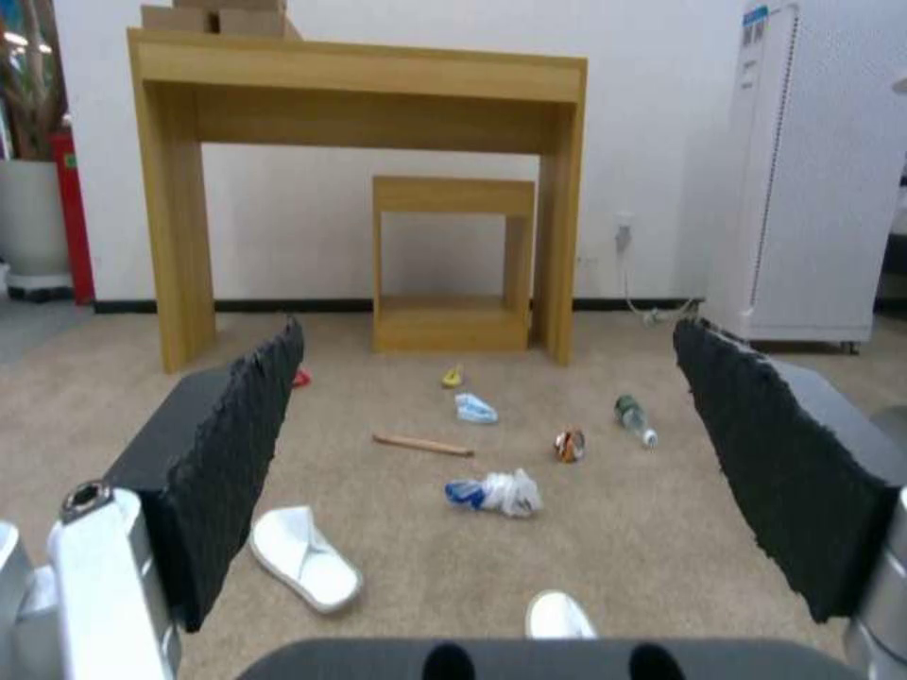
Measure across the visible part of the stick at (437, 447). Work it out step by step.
Actual size ≈ 26.3 cm
Opposite edges: (372, 437), (474, 453)
Apparent size = √((474 - 372)² + (453 - 437)²) = 103 px
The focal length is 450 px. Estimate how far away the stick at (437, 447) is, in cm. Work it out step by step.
Distance = focal length · actual size / apparent size = 450 · 26.3 / 103 = 114.9 cm
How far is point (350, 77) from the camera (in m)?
1.383
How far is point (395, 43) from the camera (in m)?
1.938
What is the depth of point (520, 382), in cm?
149.9
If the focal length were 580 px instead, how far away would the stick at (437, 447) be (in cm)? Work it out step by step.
Distance = focal length · actual size / apparent size = 580 · 26.3 / 103 = 148.1 cm
